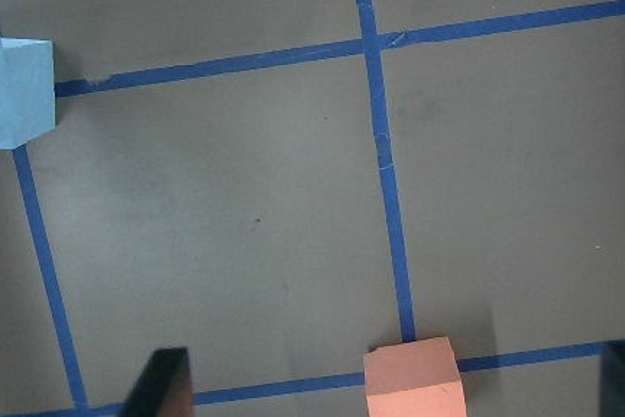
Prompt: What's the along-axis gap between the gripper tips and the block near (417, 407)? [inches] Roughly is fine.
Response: 10

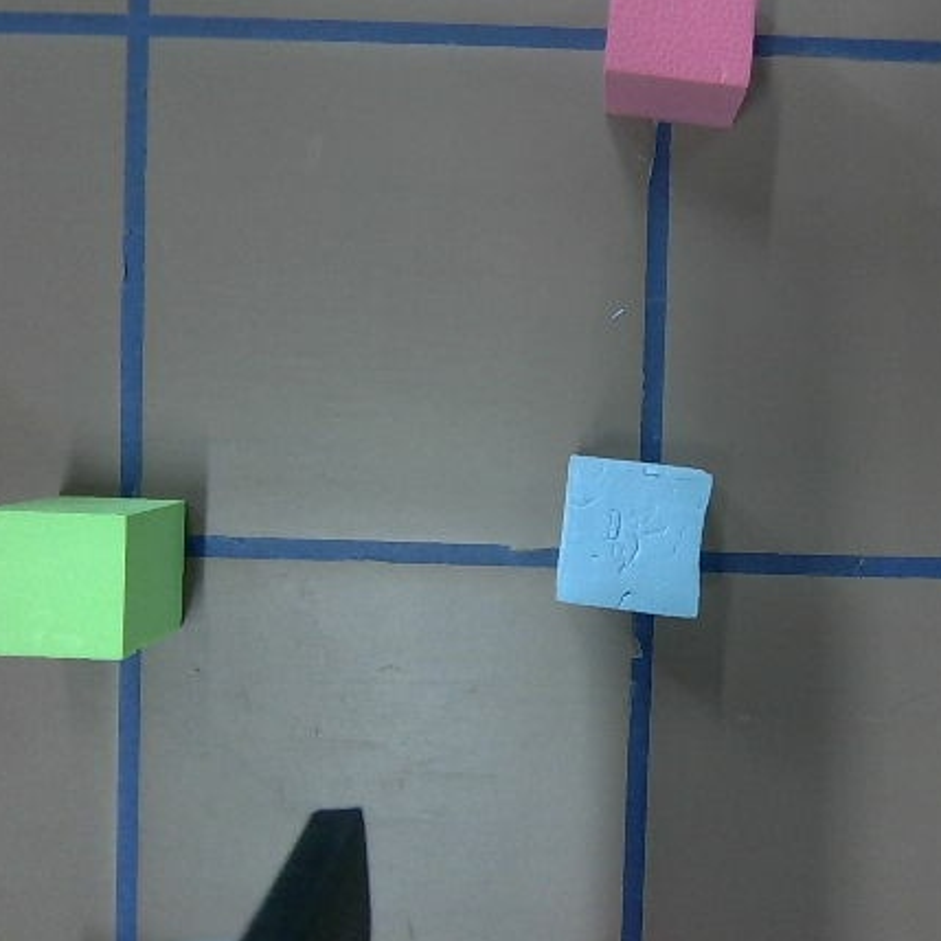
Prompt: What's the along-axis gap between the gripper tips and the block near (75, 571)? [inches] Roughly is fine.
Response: 10

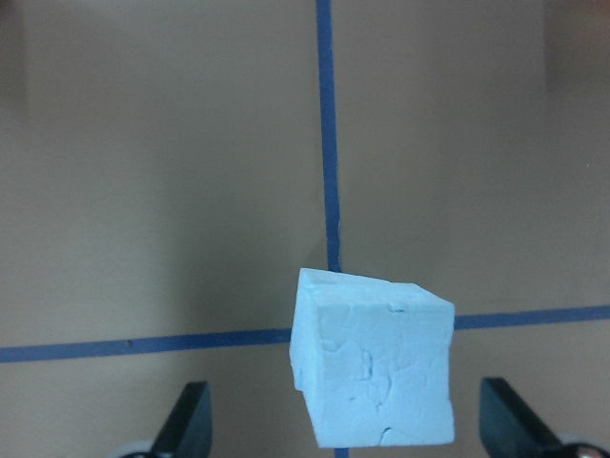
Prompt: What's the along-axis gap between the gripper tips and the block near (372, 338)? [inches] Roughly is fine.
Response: 1

